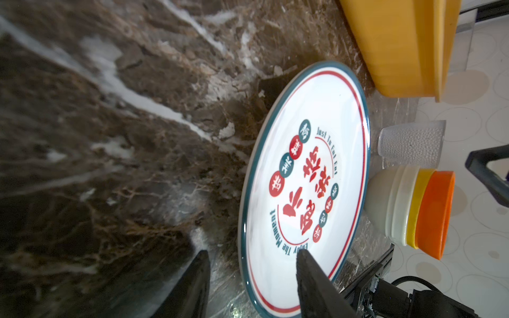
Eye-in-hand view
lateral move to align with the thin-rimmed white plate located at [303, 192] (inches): 1.9 to the right
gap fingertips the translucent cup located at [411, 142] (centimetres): 32.8
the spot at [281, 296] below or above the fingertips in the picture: below
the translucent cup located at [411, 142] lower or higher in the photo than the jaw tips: higher
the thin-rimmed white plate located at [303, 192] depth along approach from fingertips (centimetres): 6.9
